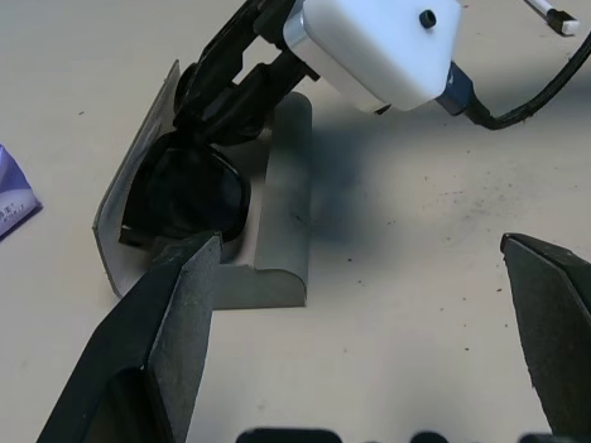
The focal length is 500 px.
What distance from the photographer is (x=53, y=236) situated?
0.887ft

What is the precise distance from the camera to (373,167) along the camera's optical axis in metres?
0.281

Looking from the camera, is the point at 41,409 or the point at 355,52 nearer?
the point at 355,52

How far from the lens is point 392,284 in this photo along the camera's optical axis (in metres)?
0.218

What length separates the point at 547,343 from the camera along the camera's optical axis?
0.096 metres

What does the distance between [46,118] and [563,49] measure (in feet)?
1.292

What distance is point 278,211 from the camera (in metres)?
0.226

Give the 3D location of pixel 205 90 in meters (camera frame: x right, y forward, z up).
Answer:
(-0.041, 0.224, 0.060)

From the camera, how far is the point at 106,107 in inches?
14.74

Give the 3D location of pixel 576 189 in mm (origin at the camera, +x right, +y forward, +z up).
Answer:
(144, 247, 16)

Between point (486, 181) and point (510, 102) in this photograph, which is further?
point (510, 102)

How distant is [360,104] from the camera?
146 mm

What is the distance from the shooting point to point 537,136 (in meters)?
0.284

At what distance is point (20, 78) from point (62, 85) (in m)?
0.049

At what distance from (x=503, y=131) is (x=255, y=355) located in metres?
0.200

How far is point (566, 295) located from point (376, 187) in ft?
0.593

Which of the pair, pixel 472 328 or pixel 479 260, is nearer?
pixel 472 328
